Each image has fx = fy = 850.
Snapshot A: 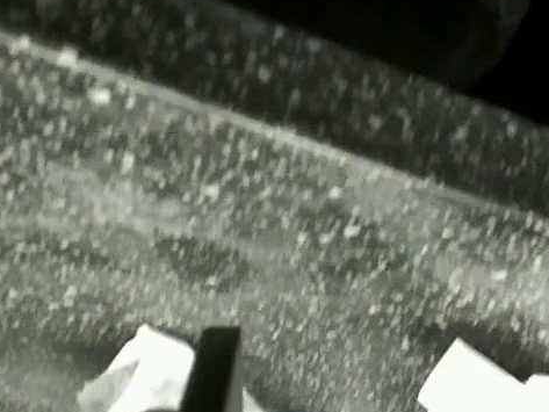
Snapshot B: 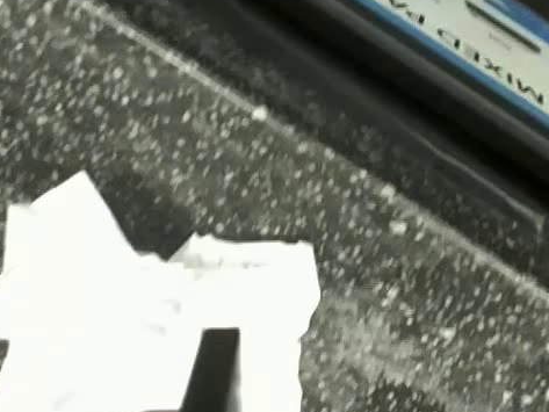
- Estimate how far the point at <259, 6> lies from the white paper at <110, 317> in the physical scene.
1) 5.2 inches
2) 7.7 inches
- 2)
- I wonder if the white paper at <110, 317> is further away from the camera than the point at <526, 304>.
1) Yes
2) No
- 1)
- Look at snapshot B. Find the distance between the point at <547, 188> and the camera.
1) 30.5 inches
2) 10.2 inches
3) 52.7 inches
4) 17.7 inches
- 4)
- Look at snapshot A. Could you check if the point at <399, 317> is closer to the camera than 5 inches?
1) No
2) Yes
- 1)
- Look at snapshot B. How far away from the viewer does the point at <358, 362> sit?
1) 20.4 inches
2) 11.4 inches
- 2)
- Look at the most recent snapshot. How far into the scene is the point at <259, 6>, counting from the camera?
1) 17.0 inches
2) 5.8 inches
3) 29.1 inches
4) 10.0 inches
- 1)
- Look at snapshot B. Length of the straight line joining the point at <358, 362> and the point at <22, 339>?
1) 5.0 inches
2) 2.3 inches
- 1)
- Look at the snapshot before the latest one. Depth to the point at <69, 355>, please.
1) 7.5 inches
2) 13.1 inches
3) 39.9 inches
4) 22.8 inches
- 2)
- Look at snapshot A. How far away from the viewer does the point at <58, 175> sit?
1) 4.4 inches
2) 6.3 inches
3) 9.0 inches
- 3)
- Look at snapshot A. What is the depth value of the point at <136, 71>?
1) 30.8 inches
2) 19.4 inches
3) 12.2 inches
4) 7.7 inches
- 4)
